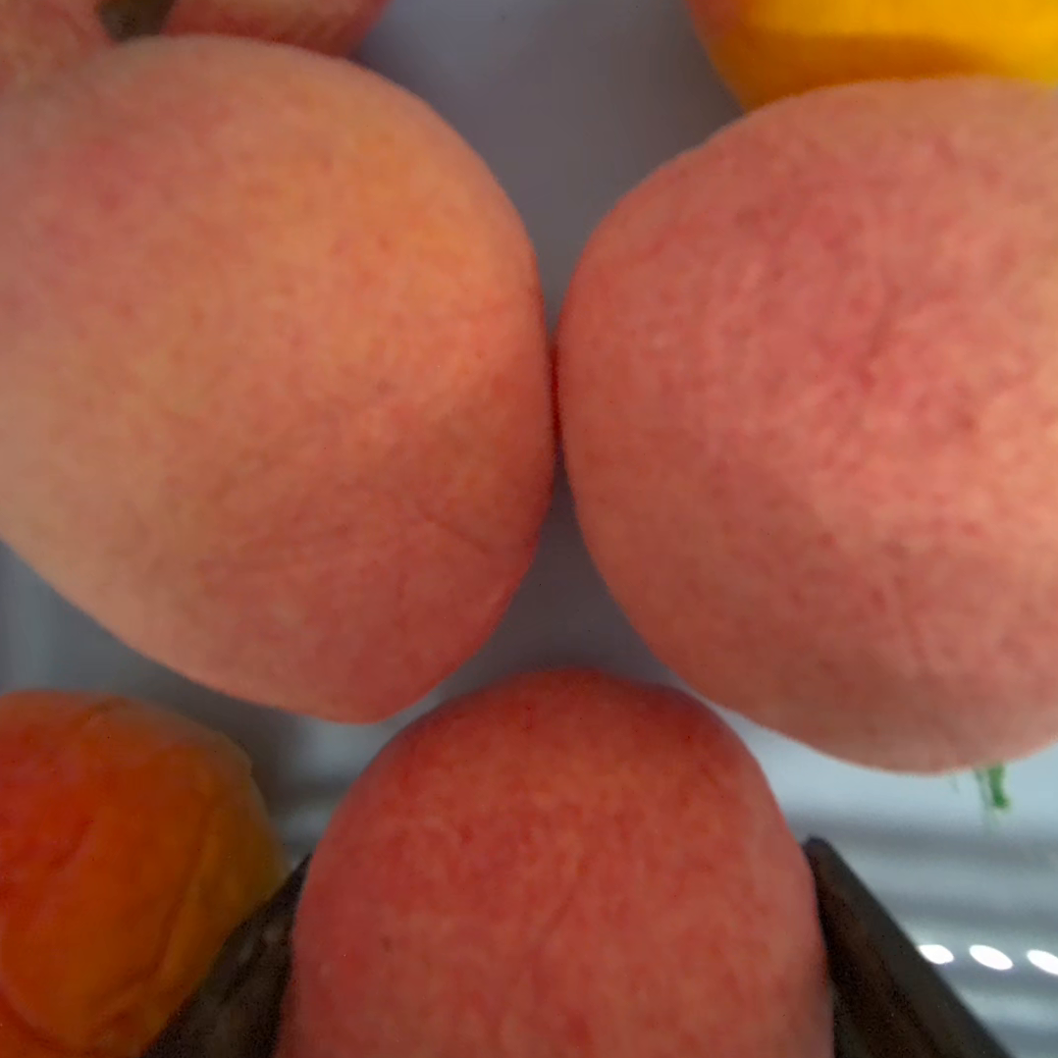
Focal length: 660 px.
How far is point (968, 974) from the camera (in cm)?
12.0
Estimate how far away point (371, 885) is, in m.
0.069
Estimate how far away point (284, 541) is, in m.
0.063
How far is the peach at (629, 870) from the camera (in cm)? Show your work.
True size ≈ 5.7 cm
Opposite edges: (311, 870), (809, 870)
Apparent size = 809 - 311 = 498 px
Depth = focal length · true size / apparent size = 660 · 5.7 / 498 = 7.6 cm
